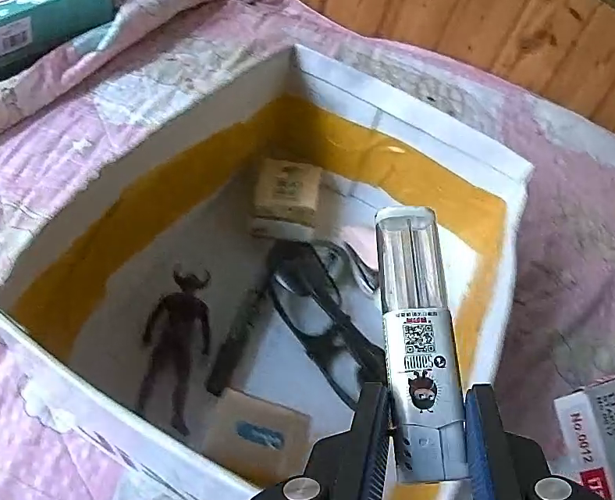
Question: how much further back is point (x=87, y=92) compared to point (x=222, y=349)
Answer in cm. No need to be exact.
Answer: 16 cm

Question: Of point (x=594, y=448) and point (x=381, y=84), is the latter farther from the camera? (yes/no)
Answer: yes

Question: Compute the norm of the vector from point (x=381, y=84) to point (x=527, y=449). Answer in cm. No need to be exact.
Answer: 33 cm

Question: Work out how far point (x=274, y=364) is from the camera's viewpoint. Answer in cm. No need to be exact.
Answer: 33 cm

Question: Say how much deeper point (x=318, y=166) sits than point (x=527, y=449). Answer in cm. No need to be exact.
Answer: 36 cm

